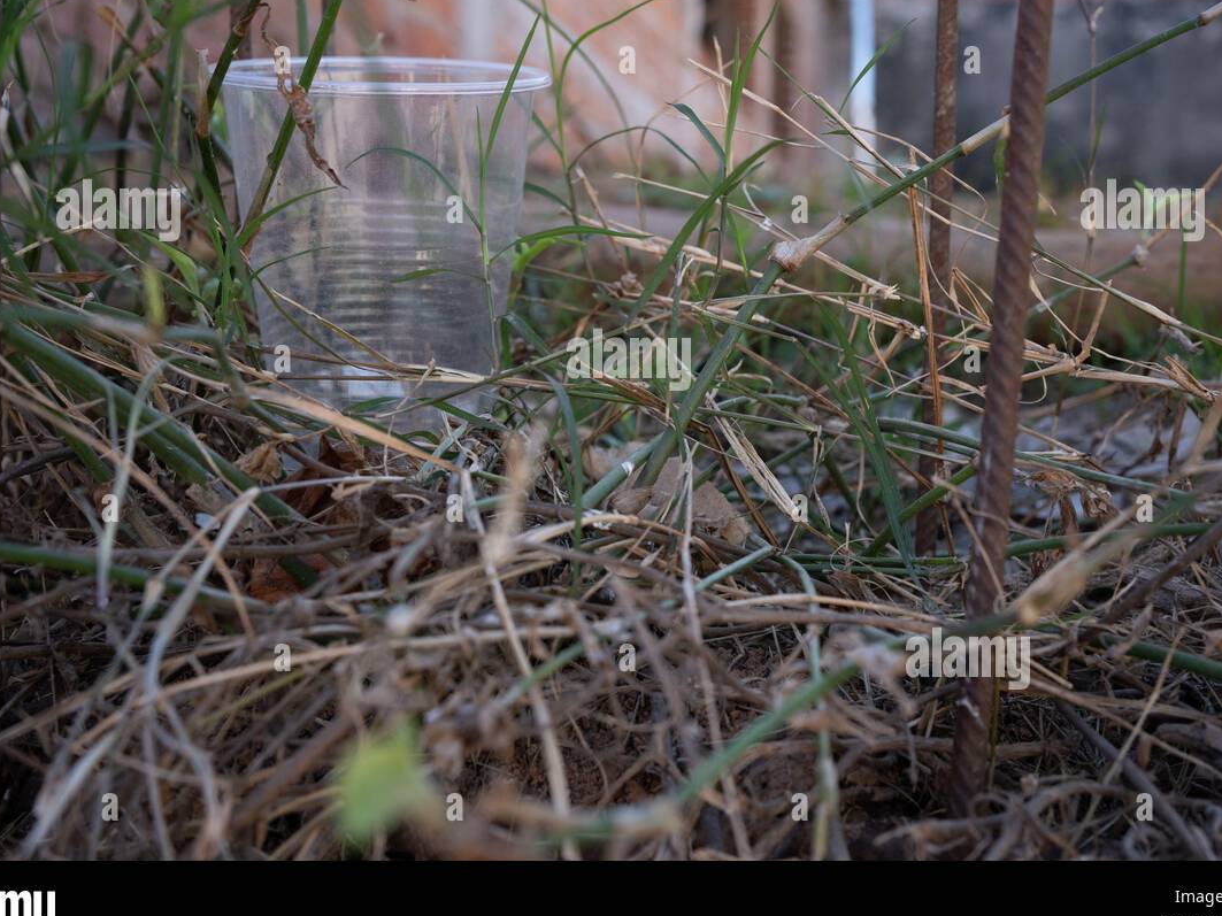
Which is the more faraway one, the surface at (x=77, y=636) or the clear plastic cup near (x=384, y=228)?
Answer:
the clear plastic cup near (x=384, y=228)
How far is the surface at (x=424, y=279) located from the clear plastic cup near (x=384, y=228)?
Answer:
~1.5 centimeters
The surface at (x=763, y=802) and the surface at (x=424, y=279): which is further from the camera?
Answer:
the surface at (x=424, y=279)
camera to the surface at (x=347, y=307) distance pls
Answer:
~35.3 centimeters
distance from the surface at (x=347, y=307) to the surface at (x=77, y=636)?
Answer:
~9.7 centimeters
